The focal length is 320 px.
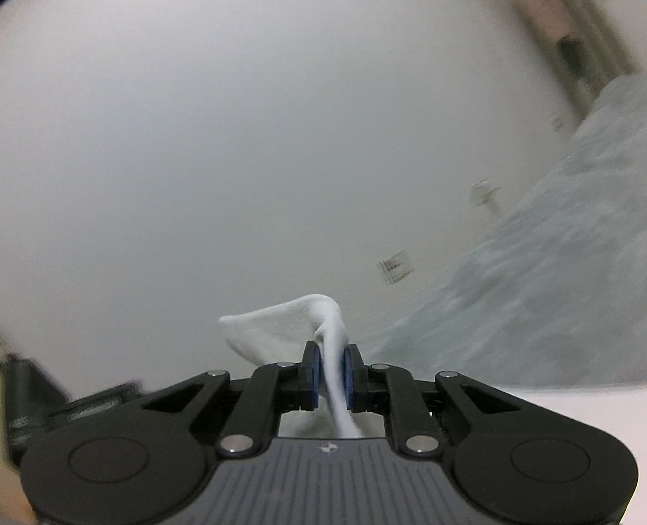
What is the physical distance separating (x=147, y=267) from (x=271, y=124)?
1.991 feet

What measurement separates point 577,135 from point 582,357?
0.657 m

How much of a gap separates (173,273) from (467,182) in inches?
45.93

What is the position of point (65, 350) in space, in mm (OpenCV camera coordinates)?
(-895, 291, 788)

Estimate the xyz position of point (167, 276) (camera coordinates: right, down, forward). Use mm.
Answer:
(-485, 39, 896)

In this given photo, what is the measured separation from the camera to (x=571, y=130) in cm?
143.5

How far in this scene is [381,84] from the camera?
107.9cm

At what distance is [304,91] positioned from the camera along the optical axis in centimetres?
99.7

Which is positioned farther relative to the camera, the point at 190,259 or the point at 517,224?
the point at 190,259

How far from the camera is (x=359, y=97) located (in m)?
1.057

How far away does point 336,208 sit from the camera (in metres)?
1.051

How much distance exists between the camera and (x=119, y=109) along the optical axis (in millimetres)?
809

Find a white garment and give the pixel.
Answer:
(283, 328)

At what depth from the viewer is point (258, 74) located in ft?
3.103

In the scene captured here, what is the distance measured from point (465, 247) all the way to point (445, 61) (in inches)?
34.32

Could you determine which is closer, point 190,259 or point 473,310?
point 473,310

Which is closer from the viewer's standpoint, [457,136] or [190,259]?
[190,259]

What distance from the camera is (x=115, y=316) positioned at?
0.849 meters
